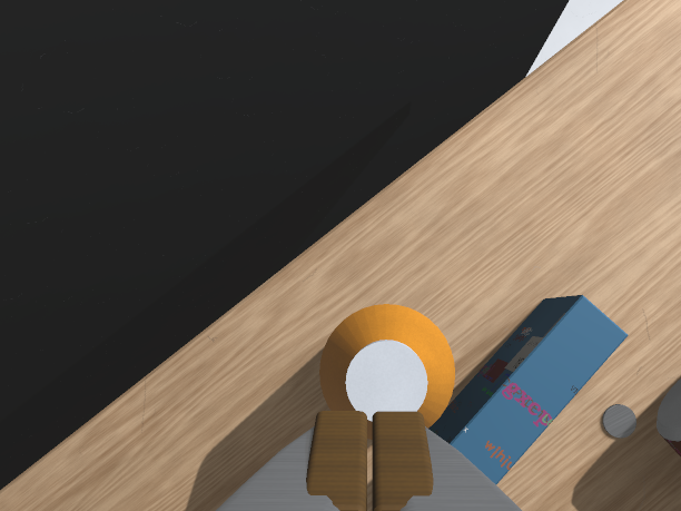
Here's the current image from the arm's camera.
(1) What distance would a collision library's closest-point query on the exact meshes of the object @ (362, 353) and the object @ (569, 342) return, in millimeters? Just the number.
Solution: 15
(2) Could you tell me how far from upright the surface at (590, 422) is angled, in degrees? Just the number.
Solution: 90
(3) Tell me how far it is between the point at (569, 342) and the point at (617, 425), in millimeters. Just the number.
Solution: 99
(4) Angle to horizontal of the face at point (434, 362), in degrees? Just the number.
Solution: 59
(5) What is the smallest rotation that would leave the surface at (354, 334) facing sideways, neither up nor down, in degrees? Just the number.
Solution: 31
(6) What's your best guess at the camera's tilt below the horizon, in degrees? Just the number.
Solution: 83
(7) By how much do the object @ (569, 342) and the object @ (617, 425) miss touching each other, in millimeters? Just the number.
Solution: 40
